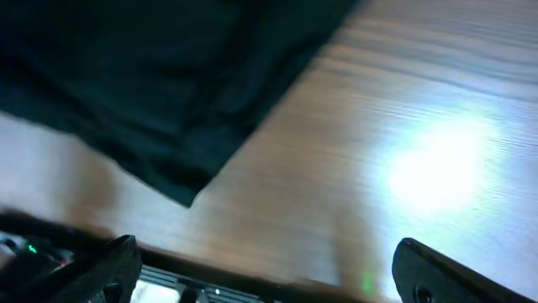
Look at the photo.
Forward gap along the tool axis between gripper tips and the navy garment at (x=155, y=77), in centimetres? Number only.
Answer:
14.9
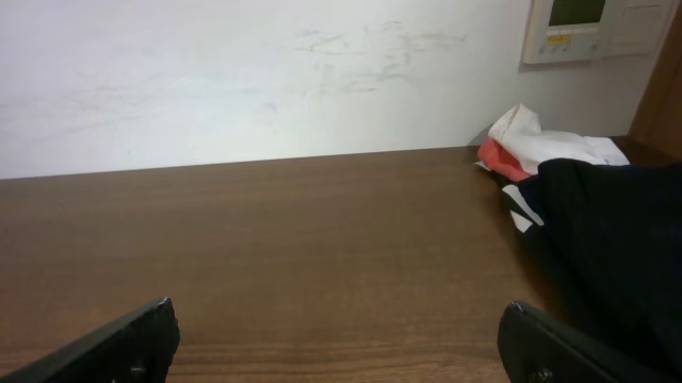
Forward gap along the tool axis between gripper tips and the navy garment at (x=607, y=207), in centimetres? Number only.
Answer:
24.2
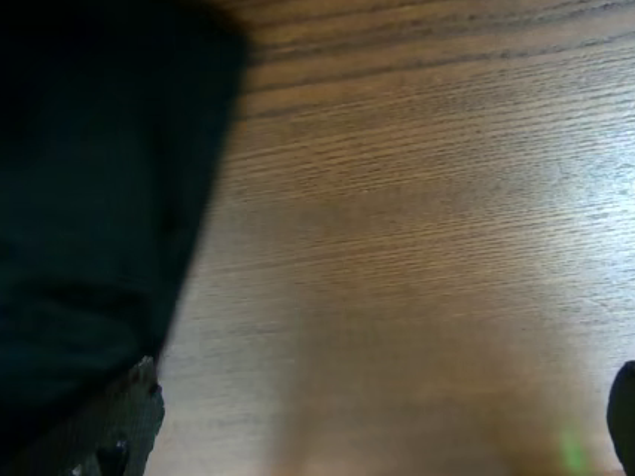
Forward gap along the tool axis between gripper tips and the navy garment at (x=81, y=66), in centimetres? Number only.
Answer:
9.7
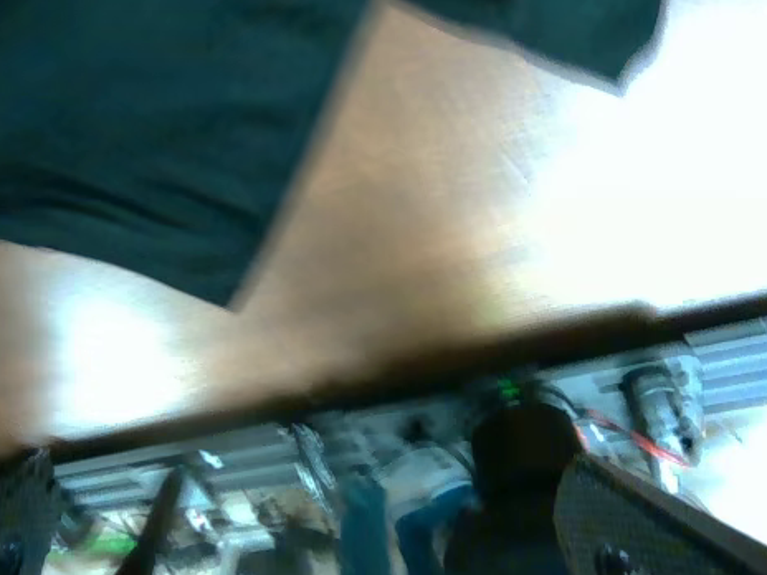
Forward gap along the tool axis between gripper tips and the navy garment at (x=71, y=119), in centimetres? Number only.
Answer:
23.1
